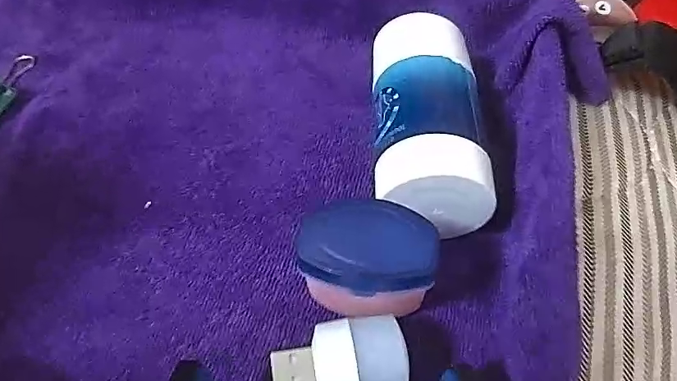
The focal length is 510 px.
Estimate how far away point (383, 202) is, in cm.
12.7
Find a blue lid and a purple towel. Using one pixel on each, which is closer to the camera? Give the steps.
Blue lid: pixel (367, 247), depth ~ 12.2 cm
Purple towel: pixel (102, 240), depth ~ 16.7 cm
Comparison: 12.2 < 16.7
Closer to the camera: blue lid
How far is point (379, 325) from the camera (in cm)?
12.4
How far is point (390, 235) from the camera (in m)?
0.123
